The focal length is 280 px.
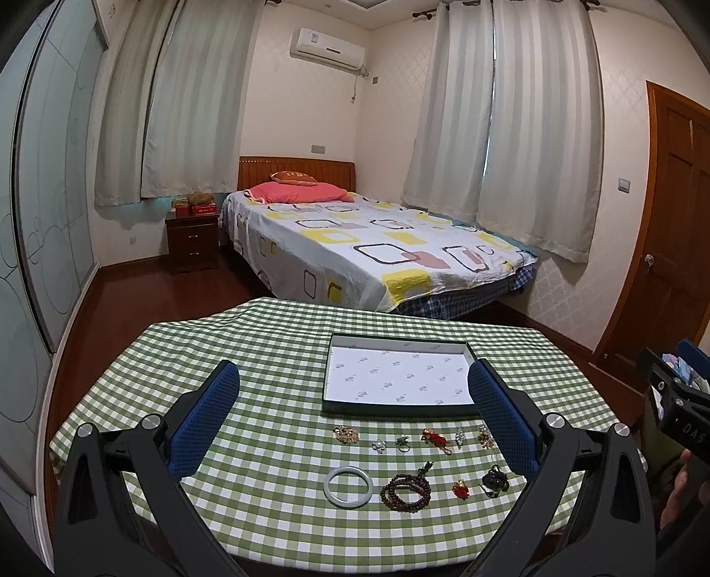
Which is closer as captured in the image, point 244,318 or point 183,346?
point 183,346

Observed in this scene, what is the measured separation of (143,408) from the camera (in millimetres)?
354

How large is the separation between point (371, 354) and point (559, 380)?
19.95 inches

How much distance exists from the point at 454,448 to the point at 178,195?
100.18 inches

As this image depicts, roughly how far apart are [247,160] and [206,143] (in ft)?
1.493

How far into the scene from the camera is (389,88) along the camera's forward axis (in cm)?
241.1

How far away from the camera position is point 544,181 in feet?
4.688

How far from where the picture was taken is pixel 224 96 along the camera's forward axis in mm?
1817

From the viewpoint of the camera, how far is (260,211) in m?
1.725

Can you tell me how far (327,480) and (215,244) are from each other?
2222 millimetres

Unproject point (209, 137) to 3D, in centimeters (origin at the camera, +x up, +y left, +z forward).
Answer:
(132.6, 128.1, 192.2)

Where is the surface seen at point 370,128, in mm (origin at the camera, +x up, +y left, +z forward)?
(1811, -179, 2765)

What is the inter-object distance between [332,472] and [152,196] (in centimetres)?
243.0

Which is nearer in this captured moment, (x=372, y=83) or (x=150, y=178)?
(x=150, y=178)

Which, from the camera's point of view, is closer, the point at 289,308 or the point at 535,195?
the point at 289,308

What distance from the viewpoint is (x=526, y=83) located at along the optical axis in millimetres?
1283

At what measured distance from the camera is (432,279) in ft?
3.179

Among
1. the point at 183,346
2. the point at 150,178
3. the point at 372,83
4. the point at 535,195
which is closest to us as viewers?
the point at 183,346

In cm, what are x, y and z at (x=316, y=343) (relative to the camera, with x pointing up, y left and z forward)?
(-12.9, 8.9, 63.5)

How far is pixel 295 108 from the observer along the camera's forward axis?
2.402 m

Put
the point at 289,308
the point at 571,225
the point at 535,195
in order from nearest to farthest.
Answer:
the point at 289,308 → the point at 571,225 → the point at 535,195

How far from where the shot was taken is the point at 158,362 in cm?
47.3

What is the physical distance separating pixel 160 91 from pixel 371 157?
7.575 feet
